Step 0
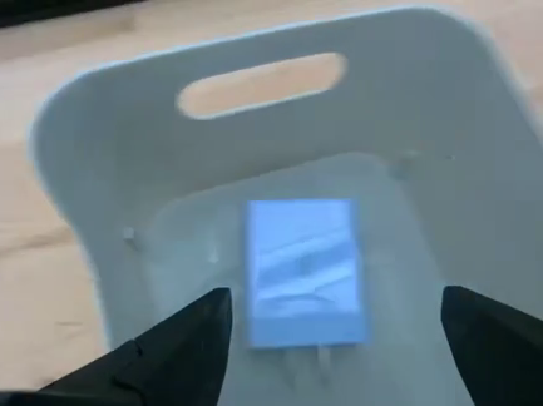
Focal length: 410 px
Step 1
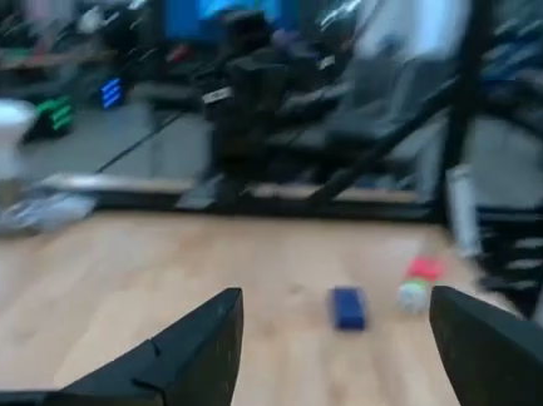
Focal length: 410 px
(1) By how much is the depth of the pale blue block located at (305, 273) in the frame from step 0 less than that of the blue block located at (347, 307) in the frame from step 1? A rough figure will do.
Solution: 28 centimetres
